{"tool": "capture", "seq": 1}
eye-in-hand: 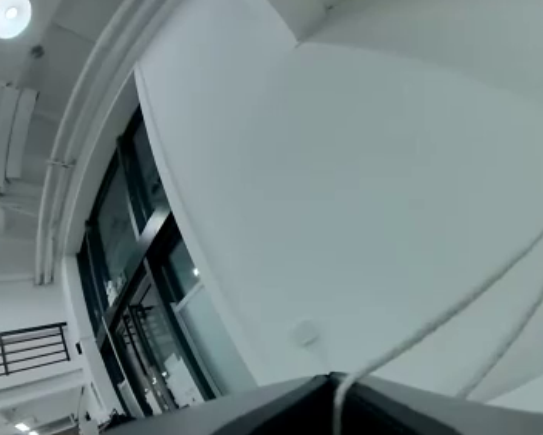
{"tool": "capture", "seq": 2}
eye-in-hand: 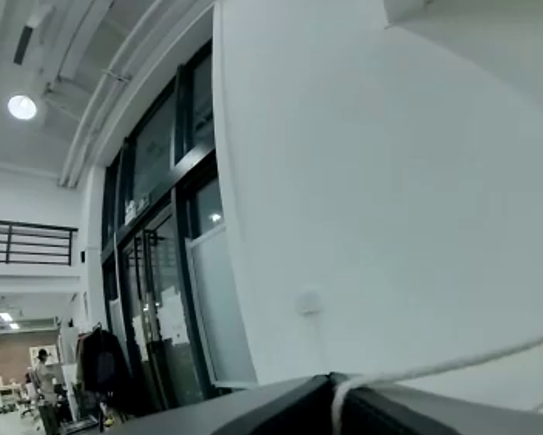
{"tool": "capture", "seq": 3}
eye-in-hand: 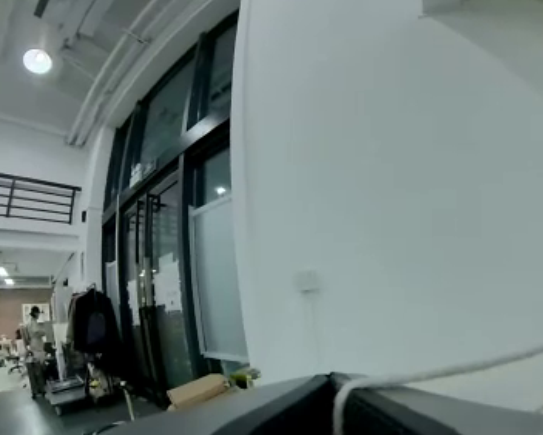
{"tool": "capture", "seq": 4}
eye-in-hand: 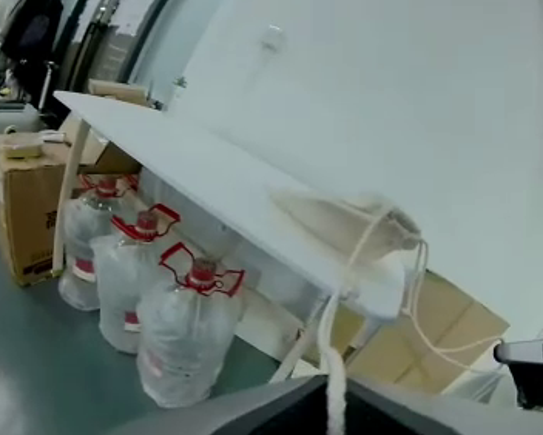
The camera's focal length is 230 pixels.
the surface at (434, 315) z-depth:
82.1 cm
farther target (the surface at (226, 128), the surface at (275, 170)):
the surface at (226, 128)
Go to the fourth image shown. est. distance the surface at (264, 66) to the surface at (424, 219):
97.5 cm
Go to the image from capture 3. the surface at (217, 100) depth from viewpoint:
254.9 cm
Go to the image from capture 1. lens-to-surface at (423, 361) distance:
57.9 cm
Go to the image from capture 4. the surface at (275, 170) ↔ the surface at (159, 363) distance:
73.4 cm
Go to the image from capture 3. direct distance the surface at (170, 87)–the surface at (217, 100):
174.4 cm
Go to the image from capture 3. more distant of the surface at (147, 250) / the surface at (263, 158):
the surface at (147, 250)
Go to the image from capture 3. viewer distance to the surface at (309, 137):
108.8 cm
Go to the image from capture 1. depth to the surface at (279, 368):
92.5 cm
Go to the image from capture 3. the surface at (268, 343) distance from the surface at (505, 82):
152.4 cm
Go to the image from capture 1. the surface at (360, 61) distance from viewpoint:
90.5 cm
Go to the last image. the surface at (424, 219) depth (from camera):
82.6 cm
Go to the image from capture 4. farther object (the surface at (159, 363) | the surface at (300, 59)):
the surface at (300, 59)
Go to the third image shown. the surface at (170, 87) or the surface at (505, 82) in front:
the surface at (505, 82)
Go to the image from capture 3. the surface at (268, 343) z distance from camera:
100.0 cm
